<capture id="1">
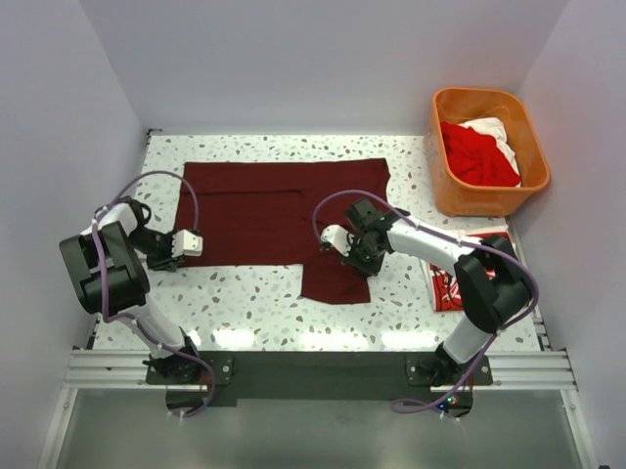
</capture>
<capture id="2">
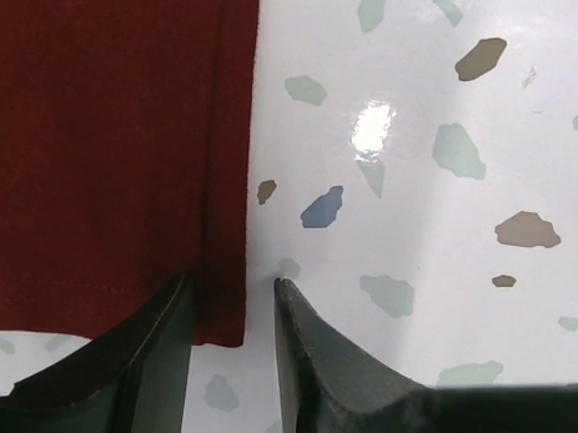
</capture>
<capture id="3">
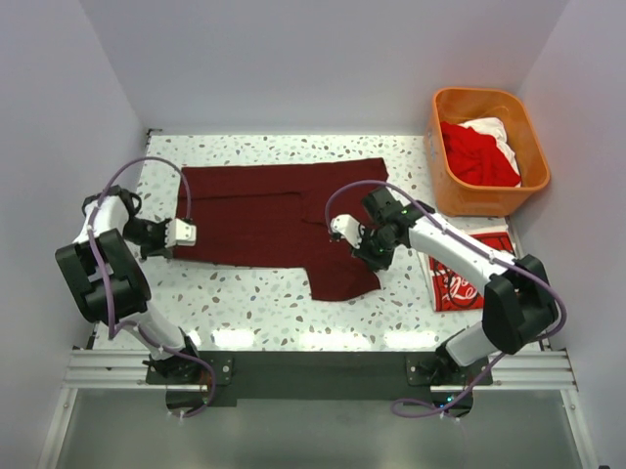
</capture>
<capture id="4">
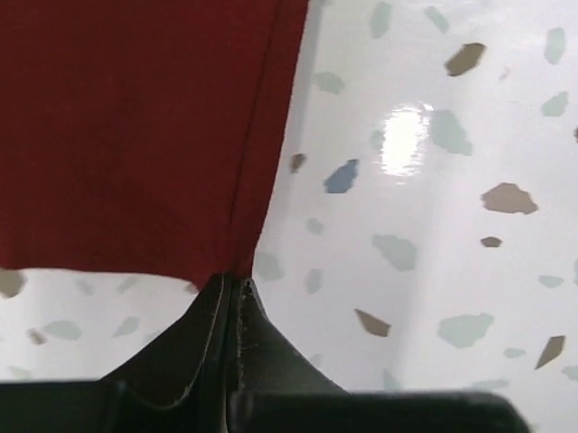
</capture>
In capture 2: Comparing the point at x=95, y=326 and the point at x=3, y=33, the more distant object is the point at x=95, y=326.
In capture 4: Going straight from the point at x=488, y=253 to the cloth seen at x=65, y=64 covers 17.4 centimetres.
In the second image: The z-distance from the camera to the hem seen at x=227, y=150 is 13.4 centimetres.
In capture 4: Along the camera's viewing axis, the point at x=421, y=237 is 19.3 centimetres out.
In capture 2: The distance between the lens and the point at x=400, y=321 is 16.4 centimetres.
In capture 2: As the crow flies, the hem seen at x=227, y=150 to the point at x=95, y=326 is 7.3 centimetres.
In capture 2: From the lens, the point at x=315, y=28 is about 12.4 centimetres away.
